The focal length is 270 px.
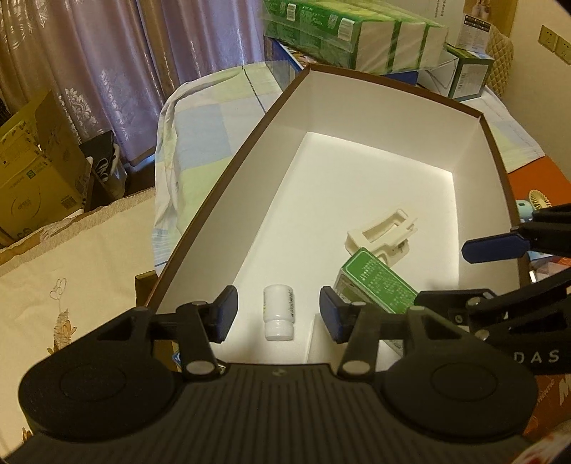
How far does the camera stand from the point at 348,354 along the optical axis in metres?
0.07

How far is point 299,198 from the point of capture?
0.32 meters

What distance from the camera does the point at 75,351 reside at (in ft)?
0.17

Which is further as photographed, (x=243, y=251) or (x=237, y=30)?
(x=237, y=30)

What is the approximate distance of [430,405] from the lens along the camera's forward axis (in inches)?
1.62

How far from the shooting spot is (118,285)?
0.55m

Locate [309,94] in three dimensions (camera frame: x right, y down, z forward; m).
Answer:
(0.042, -0.181, 0.331)

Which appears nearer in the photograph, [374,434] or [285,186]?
[374,434]

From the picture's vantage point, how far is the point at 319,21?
0.30m

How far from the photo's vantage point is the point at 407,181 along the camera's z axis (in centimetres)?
33.3

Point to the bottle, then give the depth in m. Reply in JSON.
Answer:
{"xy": [279, 311], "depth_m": 0.223}

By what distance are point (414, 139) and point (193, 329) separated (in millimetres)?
366

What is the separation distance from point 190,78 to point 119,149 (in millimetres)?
539

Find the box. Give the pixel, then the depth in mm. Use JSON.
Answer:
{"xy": [228, 200], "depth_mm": 201}

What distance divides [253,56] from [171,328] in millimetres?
1489

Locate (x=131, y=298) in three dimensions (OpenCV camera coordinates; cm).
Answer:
(-34.0, 16.5, 52.9)

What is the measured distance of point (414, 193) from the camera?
321 millimetres

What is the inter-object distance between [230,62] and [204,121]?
1.07 metres

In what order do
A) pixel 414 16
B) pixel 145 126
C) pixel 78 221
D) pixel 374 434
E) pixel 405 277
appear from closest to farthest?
pixel 374 434
pixel 405 277
pixel 414 16
pixel 78 221
pixel 145 126
